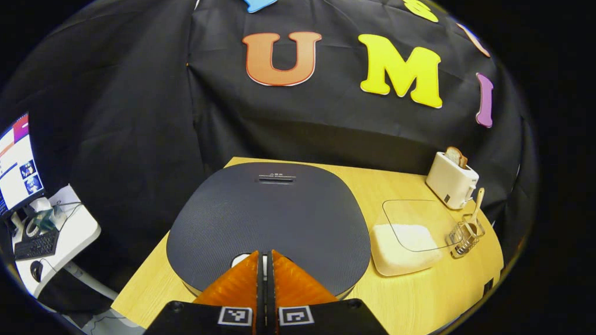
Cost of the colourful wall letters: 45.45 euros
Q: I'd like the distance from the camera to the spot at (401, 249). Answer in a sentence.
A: Measured from the camera, the spot at (401, 249) is 0.263m away.
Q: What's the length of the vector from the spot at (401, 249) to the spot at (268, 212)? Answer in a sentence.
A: Taking depth into account, the spot at (401, 249) and the spot at (268, 212) are 0.259m apart.
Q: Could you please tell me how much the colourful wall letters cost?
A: 45.45 euros
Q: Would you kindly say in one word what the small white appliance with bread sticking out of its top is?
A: Toaster
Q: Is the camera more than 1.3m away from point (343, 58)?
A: no
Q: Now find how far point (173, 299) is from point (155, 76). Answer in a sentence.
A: The vector from point (155, 76) to point (173, 299) has a length of 0.829m.
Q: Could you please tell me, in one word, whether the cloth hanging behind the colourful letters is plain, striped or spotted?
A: Plain
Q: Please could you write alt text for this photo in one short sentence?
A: An orange-fingered gripper over a wooden table with a large dark rounded object on it.
